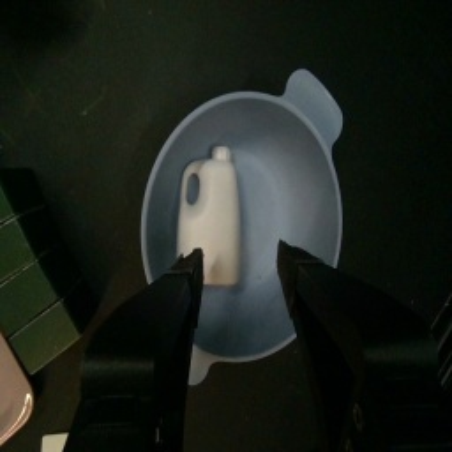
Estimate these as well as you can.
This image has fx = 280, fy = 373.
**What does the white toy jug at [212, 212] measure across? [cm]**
4.0 cm.

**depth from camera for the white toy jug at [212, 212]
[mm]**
180 mm.

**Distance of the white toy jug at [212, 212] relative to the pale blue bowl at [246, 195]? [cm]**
3.6 cm.

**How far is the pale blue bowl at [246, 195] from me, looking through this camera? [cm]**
20.6 cm.

